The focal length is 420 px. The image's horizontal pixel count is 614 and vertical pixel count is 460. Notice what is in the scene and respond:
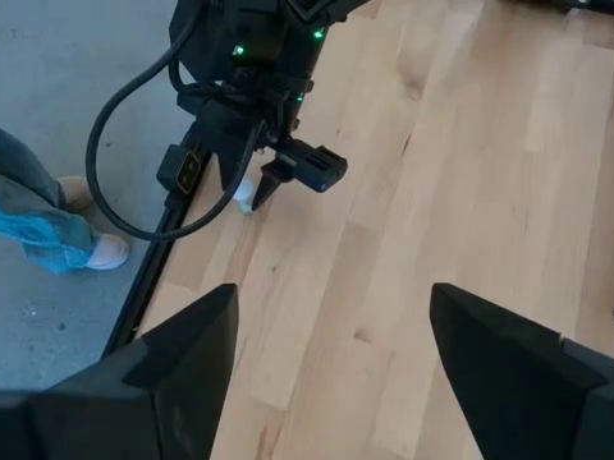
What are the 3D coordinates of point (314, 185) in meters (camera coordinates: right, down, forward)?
(0.006, -0.041, 0.382)

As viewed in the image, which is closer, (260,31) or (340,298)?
(260,31)

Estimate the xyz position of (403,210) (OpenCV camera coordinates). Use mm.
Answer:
(119, -25, 514)

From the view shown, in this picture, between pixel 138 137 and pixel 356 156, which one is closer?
pixel 356 156

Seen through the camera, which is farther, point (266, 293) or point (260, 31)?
point (266, 293)

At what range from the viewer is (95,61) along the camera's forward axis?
1.505 metres

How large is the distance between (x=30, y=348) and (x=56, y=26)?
1.204 metres

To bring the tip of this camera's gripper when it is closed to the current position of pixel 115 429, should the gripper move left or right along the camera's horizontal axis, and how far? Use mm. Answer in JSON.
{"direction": "left", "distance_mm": 30}

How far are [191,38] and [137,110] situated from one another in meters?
1.293

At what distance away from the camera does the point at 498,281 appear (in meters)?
0.490

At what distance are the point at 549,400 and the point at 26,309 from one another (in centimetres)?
159.4

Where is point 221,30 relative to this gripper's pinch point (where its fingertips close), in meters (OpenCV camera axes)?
(-0.065, -0.155, 0.170)

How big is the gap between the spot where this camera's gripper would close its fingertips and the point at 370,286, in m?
0.387

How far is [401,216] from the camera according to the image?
1.677 feet

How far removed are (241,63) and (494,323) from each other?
0.914 ft

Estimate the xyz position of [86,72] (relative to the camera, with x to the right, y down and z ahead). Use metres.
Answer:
(-0.821, -0.588, 1.493)

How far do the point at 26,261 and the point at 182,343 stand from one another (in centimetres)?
158.2

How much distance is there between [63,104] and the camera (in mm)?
1460

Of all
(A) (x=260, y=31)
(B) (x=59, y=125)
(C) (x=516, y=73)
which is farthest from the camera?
(B) (x=59, y=125)

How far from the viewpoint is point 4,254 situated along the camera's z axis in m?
1.355

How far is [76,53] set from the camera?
151.4cm

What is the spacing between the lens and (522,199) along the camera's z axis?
0.518m

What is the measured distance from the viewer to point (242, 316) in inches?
18.84

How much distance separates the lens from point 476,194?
0.519 metres

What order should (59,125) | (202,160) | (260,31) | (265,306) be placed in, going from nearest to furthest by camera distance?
(260,31), (265,306), (202,160), (59,125)

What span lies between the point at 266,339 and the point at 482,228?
292mm

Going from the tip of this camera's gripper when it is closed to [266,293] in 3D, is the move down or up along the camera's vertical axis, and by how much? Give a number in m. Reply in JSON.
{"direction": "down", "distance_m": 0.056}
